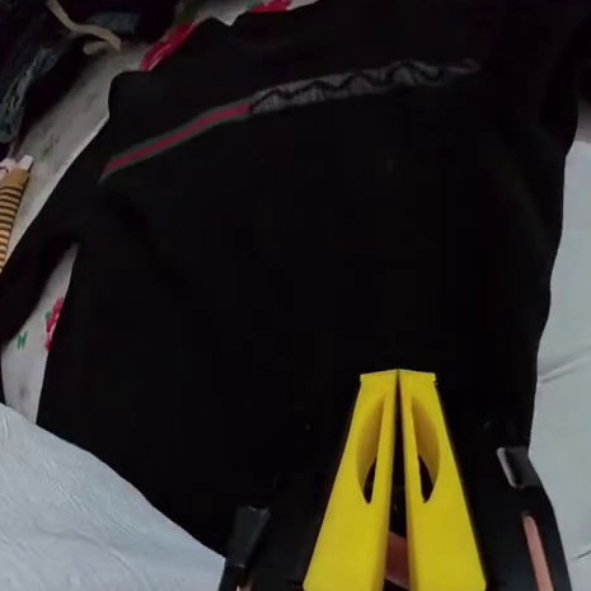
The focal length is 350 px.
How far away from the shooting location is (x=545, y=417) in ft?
0.65

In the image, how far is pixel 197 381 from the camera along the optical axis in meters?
0.33

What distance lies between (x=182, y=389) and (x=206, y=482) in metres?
0.09

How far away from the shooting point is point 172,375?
343 millimetres

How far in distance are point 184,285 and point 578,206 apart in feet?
1.16

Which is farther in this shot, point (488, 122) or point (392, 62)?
point (392, 62)

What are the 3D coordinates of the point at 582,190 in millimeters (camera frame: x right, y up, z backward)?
(222, 100, -224)

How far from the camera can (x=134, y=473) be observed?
356mm

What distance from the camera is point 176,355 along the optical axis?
34.2 centimetres

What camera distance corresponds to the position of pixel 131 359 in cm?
37.4

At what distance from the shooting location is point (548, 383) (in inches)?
8.02

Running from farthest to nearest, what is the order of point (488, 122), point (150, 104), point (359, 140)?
point (150, 104) > point (359, 140) > point (488, 122)

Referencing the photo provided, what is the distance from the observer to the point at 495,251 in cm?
22.8

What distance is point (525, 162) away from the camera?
22.2 cm

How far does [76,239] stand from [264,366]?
1.219ft

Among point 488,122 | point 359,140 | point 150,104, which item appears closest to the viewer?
point 488,122

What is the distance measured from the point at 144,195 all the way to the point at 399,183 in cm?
29.9

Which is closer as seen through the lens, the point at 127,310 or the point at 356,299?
the point at 356,299

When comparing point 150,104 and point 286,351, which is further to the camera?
point 150,104

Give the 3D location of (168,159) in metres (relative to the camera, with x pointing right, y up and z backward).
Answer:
(-0.157, 0.168, -0.422)

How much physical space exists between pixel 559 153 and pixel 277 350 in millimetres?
273

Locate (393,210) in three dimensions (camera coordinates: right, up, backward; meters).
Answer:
(0.075, 0.070, -0.278)

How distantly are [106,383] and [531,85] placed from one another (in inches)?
20.23
